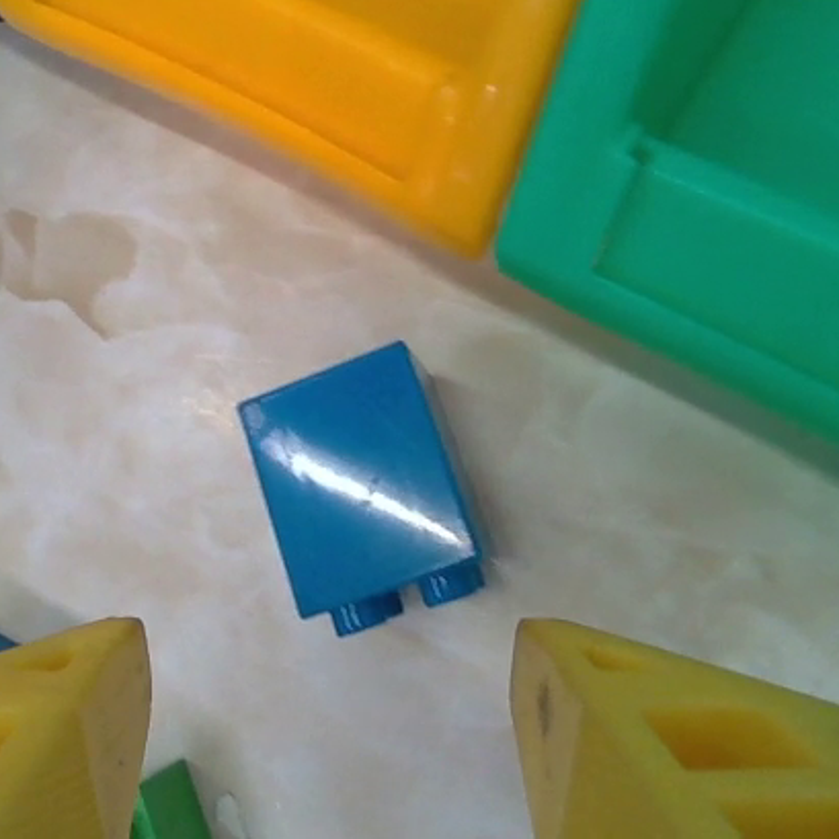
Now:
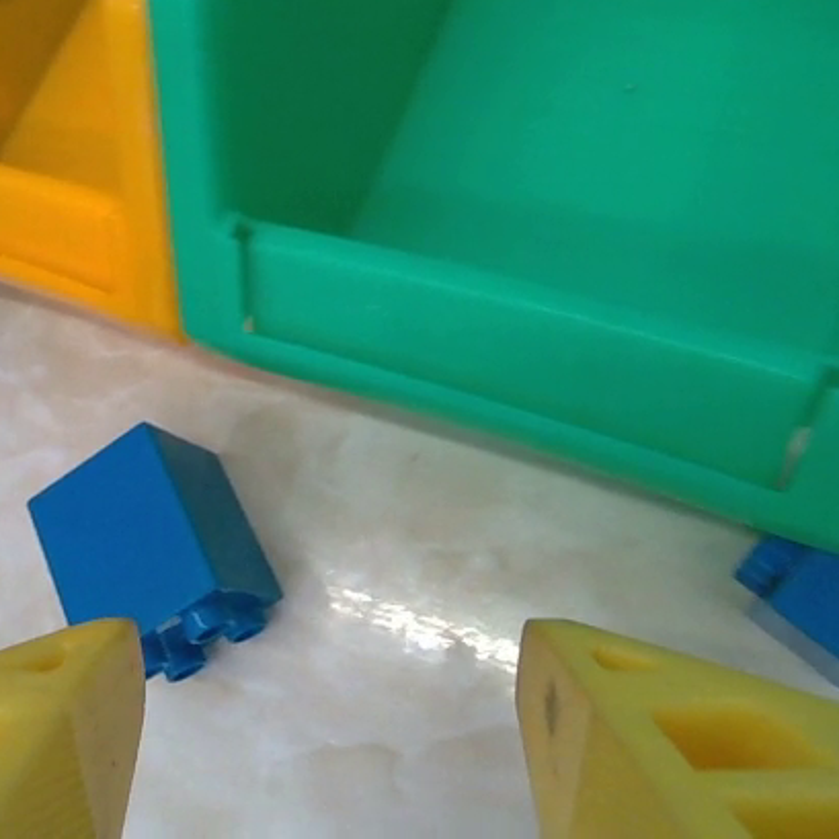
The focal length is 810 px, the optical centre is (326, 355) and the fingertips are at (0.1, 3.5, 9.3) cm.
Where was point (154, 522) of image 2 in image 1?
[408, 466]
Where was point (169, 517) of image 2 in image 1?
[428, 465]
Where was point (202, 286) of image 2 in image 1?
[554, 204]
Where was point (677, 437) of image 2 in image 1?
out of view
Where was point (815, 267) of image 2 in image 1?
out of view
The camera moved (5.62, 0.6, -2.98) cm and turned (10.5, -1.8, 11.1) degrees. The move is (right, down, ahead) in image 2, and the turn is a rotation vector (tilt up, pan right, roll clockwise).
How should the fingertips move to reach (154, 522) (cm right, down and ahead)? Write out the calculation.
Same point in image 1: (408, 466)
Lens distortion: small
Without the rotation = (408, 466) rotated by (-10.5, 1.8, -11.1) degrees = (473, 601)
Shift in x = 473 - 154 = 319 px
Pixels from centre = 473 - 326 = 147 px
Depth = (focal length * move right - pixels from centre * move ahead) / shift = (810 * 5.62 - 147 * (-2.98)) / 319 = (4552.2 - (-438.06)) / 319 = 4990.26 / 319 = 15.6 cm
Right of the camera = (x - centre x) * depth / focal length = (154 - 326) * 15.6 / 810 = -3.3 cm
Down from the camera = (y - centre y) * depth / focal length = (522 - 355) * 15.6 / 810 = 3.2 cm
Offset = (right, down, depth) - fingertips = (-3.3, 3.2, 15.6) - (0.1, 3.5, 9.3) = (-3.4, -0.3, 6.3) cm
Would the fingertips close on that exact spot? no
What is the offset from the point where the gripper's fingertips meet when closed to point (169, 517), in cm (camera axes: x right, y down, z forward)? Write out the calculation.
Same point in image 1: (428, 465)
Lens distortion: small
Without the rotation = (428, 465) rotated by (-10.5, 1.8, -11.1) degrees = (494, 596)
Shift in x = 494 - 169 = 325 px
Pixels from centre = 494 - 326 = 168 px
Depth = (focal length * move right - pixels from centre * move ahead) / shift = (810 * 5.62 - 168 * (-2.98)) / 325 = (4552.2 - (-500.64)) / 325 = 5052.84 / 325 = 15.5 cm
Right of the camera = (x - centre x) * depth / focal length = (169 - 326) * 15.5 / 810 = -3.0 cm
Down from the camera = (y - centre y) * depth / focal length = (517 - 355) * 15.5 / 810 = 3.1 cm
Offset = (right, down, depth) - fingertips = (-3.0, 3.1, 15.5) - (0.1, 3.5, 9.3) = (-3.1, -0.4, 6.2) cm
Would the fingertips close on that exact spot? no
